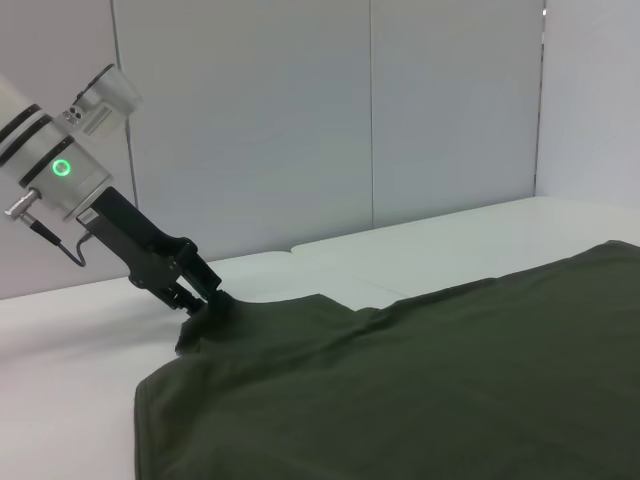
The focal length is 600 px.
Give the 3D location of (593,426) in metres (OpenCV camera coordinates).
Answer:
(0.175, 0.121, 0.400)

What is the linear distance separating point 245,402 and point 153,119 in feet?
1.534

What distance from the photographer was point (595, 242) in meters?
0.860

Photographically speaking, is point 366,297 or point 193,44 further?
point 193,44

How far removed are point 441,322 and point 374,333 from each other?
73mm

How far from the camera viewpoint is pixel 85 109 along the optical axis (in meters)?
0.578

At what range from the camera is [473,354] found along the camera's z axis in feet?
1.688

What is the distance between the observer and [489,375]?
0.476 m

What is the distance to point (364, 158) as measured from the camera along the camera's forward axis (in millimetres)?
987

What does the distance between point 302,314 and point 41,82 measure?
40.6 centimetres

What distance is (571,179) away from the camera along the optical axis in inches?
45.39

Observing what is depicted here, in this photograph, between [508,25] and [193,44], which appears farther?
[508,25]

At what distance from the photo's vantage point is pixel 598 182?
1108mm

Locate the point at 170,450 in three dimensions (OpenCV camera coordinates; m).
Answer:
(-0.100, 0.135, 0.394)

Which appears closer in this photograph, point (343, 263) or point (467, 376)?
point (467, 376)

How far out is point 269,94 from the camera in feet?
2.852

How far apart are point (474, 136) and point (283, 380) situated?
0.771 meters

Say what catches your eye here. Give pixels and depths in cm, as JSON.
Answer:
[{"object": "fabric", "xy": [451, 380], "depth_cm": 46.8}]
